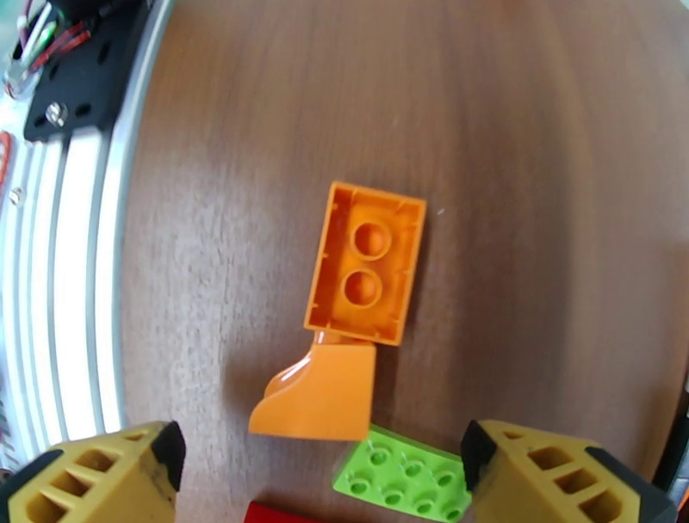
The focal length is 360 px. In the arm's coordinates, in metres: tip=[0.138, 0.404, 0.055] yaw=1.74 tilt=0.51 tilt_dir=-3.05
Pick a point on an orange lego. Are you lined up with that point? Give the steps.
Orange lego: at (362, 284)
Where the gripper would land: (337, 423)
Error right in the image: about 0.009 m
Error up in the image: about 0.044 m
Image right, in the arm's axes = (cos(yaw), sin(yaw)) = (cos(1.74), sin(1.74)) = (-0.168, 0.986)
Image up, in the arm's axes = (-sin(yaw), cos(yaw)) = (-0.986, -0.168)
Move = error right * image right + error up * image up = 0.009 * (-0.168, 0.986) + 0.044 * (-0.986, -0.168) = (-0.045, 0.001) m
Target = tip + move = (0.138, 0.404) + (-0.045, 0.001) = (0.093, 0.405) m
Distance to move = sqrt((-0.045)^2 + 0.001^2) = 0.045 m
Lined up (within 0.02 m)? 0.045 >= 0.02, so no
